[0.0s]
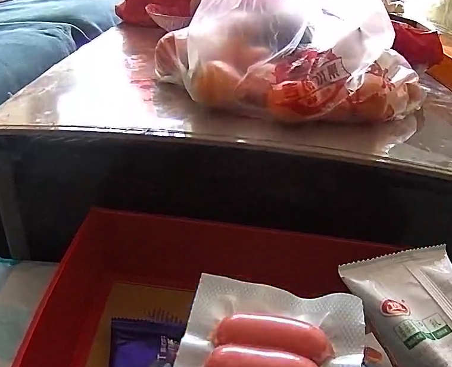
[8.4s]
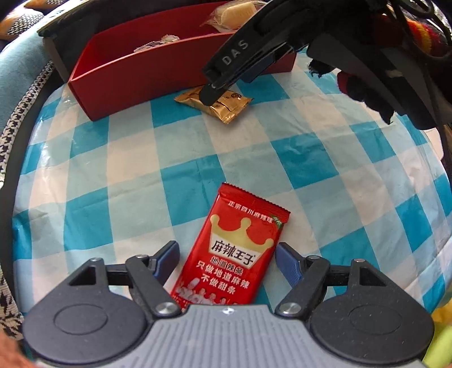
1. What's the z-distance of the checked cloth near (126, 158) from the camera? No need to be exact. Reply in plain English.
From where the picture was taken, the checked cloth near (126, 158) is about 8 in away.
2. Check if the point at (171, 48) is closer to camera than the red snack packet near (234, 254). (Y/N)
N
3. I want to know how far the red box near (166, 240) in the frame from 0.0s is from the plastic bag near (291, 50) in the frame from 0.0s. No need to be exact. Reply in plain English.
The segment joining the red box near (166, 240) in the frame from 0.0s and the plastic bag near (291, 50) in the frame from 0.0s has a length of 7 in.
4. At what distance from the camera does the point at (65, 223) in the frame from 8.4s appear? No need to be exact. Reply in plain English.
Seen from the camera, the point at (65, 223) in the frame from 8.4s lies at a depth of 6 in.
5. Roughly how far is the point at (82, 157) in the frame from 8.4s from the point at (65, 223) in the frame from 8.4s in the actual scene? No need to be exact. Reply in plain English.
The distance from the point at (82, 157) in the frame from 8.4s to the point at (65, 223) in the frame from 8.4s is 3 in.
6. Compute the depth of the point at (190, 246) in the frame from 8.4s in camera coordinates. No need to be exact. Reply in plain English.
Relative to the camera, the point at (190, 246) in the frame from 8.4s sits at a depth of 6 in.
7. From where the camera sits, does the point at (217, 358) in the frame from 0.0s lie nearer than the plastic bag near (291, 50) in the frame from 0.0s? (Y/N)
Y
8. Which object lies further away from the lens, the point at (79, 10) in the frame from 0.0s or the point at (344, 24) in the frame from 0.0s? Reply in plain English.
Comparing how far the point at (79, 10) in the frame from 0.0s and the point at (344, 24) in the frame from 0.0s are from the camera, the farther is the point at (79, 10) in the frame from 0.0s.
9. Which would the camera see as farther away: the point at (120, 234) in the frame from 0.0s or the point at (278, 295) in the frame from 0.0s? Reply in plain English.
Seen from the camera, of the point at (120, 234) in the frame from 0.0s and the point at (278, 295) in the frame from 0.0s the further one is the point at (120, 234) in the frame from 0.0s.
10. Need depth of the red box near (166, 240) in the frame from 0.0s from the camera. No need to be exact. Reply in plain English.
The estimated depth of the red box near (166, 240) in the frame from 0.0s from the camera is 14 in.
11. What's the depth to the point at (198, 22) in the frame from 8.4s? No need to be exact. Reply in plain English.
Looking through the camera, the point at (198, 22) in the frame from 8.4s is about 11 in away.
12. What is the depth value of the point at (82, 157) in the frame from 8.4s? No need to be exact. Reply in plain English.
The point at (82, 157) in the frame from 8.4s appears at a camera distance of 8 in.
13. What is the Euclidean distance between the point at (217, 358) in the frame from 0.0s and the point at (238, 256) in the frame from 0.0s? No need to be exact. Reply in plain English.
The straight-line distance between the point at (217, 358) in the frame from 0.0s and the point at (238, 256) in the frame from 0.0s is 9 in.
